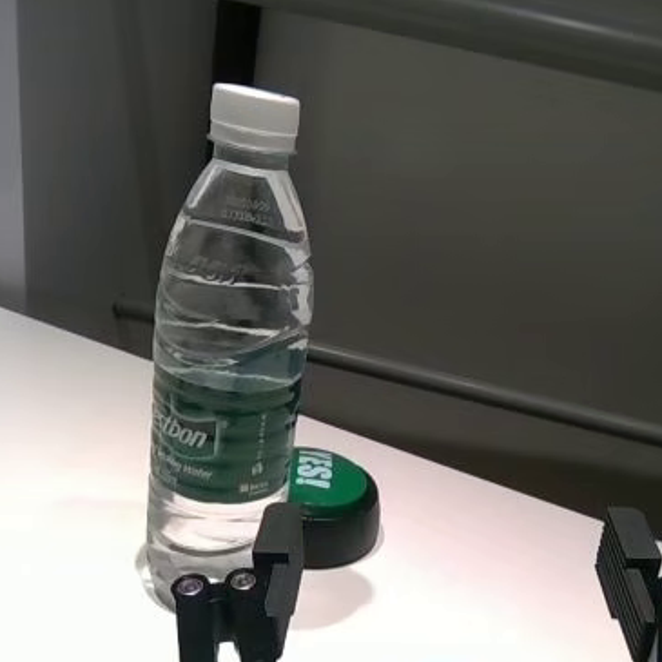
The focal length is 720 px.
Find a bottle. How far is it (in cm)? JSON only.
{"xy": [222, 358], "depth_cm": 27.3}
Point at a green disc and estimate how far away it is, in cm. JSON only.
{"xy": [338, 488], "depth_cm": 39.2}
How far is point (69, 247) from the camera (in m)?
0.679
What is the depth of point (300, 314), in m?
0.285
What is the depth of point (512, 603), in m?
0.392
